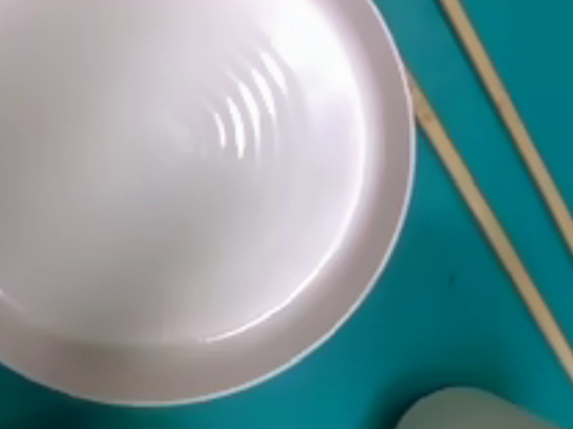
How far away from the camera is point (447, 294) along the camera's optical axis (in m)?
0.36

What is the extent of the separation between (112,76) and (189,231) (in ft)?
0.21

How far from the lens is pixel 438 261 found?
36.1 cm

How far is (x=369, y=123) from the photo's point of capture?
34.2 centimetres

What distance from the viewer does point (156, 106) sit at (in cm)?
33.7

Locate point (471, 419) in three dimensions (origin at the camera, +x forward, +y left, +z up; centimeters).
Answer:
(31.9, -6.6, -7.2)

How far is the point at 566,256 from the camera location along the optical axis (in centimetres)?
36.8

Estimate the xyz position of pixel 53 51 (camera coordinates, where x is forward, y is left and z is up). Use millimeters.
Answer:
(329, 84, 60)

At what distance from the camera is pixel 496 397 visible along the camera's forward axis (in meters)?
0.35

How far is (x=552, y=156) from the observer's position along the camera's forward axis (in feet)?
1.19

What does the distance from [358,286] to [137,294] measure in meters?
0.08

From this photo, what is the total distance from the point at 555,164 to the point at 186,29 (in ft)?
0.52

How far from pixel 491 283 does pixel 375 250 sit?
0.186 feet

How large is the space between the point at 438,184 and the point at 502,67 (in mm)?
53

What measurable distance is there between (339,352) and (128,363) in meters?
0.08

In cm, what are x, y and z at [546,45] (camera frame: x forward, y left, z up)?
(35.6, -10.6, 6.8)

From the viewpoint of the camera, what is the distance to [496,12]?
35.2 cm

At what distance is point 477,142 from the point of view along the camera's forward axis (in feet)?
1.17
